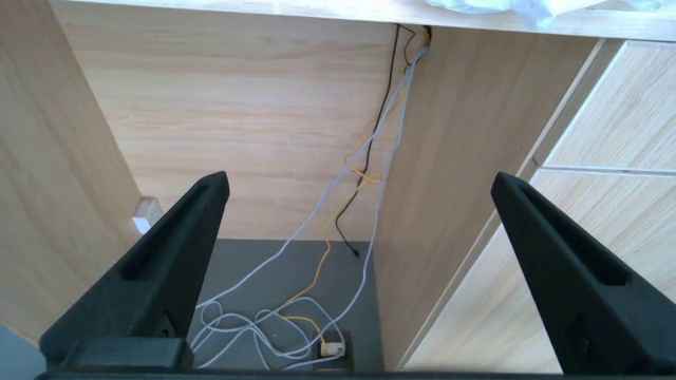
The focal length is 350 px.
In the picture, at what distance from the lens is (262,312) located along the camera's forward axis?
105.5 centimetres

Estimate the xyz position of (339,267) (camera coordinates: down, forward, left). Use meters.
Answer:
(0.206, 1.154, -0.004)

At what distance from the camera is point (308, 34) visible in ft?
2.370

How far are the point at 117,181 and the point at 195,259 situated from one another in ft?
3.183

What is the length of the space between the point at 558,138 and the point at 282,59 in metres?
0.594

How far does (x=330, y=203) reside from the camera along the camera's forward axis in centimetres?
108.7

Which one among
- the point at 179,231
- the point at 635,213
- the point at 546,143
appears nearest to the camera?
the point at 179,231

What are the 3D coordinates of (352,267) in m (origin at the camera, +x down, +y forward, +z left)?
(0.206, 1.156, -0.044)

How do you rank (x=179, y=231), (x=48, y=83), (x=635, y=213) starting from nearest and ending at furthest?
(x=179, y=231), (x=635, y=213), (x=48, y=83)

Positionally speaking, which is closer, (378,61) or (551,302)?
(551,302)

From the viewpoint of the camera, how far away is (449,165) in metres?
0.579

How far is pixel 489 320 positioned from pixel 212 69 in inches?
29.29

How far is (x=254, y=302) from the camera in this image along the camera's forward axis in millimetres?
1073

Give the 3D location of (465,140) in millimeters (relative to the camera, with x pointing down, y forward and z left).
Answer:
(-92, 523, -186)

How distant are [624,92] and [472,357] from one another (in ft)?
2.073

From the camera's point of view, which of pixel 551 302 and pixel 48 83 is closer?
pixel 551 302

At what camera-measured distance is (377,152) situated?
0.936 metres

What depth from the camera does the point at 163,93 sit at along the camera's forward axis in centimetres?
81.3

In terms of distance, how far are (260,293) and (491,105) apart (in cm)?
86.6

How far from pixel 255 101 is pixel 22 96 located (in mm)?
416

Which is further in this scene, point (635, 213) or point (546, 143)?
point (635, 213)

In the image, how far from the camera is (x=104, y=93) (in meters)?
0.811

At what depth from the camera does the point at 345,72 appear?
78.2cm
